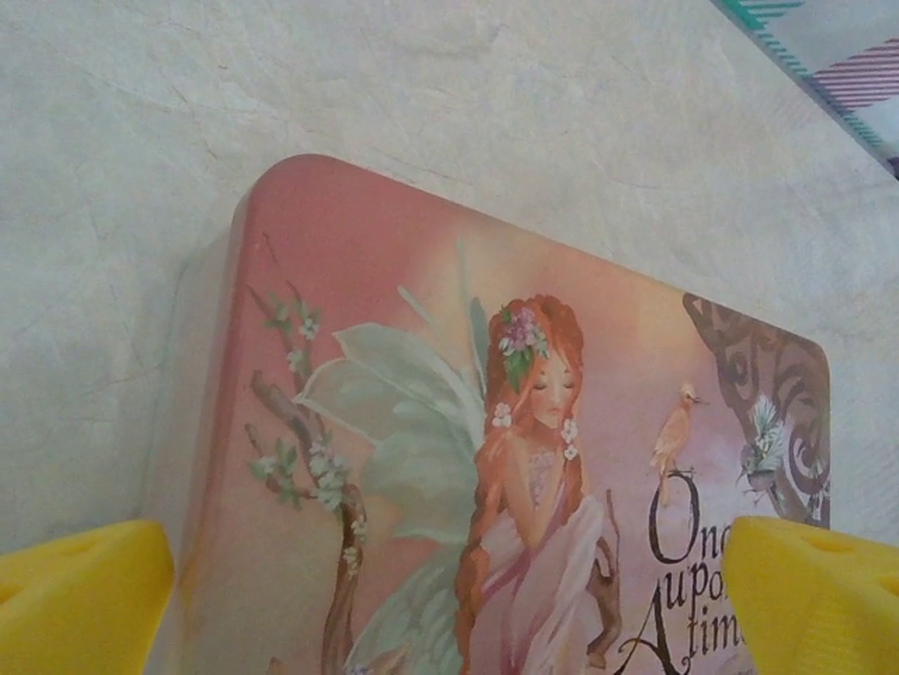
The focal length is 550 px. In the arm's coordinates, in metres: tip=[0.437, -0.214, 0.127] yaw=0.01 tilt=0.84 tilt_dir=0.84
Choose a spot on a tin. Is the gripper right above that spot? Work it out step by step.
Tin: pixel (422, 423)
Where the gripper would land: (391, 531)
Gap right in the image ≈ 0.007 m
Gap up in the image ≈ 0.020 m
Image right, in the arm's axes = (cos(yaw), sin(yaw)) = (cos(0.01), sin(0.01)) = (1.000, 0.010)
Image up, in the arm's axes = (-sin(yaw), cos(yaw)) = (-0.010, 1.000)
Move = gap right * image right + gap up * image up = 0.007 * (1.000, 0.010) + 0.020 * (-0.010, 1.000) = (0.007, 0.020) m
New position = tip + move = (0.437, -0.214) + (0.007, 0.020) = (0.444, -0.194) m
Distance to move = sqrt(0.007^2 + 0.020^2) = 0.021 m
Lined up (within 0.02 m)? 0.021 >= 0.02, so no
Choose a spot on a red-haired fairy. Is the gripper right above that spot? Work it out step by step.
Red-haired fairy: pixel (535, 423)
Where the gripper would land: (391, 531)
Gap right in the image ≈ 0.039 m
Gap up in the image ≈ 0.020 m
Image right, in the arm's axes = (cos(yaw), sin(yaw)) = (cos(0.01), sin(0.01)) = (1.000, 0.010)
Image up, in the arm's axes = (-sin(yaw), cos(yaw)) = (-0.010, 1.000)
Move = gap right * image right + gap up * image up = 0.039 * (1.000, 0.010) + 0.020 * (-0.010, 1.000) = (0.039, 0.020) m
New position = tip + move = (0.437, -0.214) + (0.039, 0.020) = (0.476, -0.194) m
Distance to move = sqrt(0.039^2 + 0.020^2) = 0.044 m
Lined up (within 0.02 m)? 0.044 >= 0.02, so no
